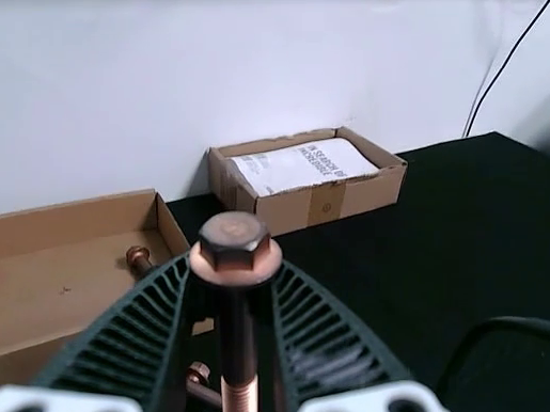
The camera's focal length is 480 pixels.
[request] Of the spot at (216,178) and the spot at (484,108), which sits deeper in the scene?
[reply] The spot at (484,108).
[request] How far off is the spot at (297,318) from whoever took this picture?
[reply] About 0.098 m.
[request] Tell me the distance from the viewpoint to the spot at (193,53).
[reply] About 0.444 m.
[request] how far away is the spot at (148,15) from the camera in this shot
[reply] About 0.406 m.
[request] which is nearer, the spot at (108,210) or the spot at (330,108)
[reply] The spot at (108,210).
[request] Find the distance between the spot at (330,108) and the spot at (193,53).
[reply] About 0.185 m.
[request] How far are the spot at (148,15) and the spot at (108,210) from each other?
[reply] About 0.173 m.
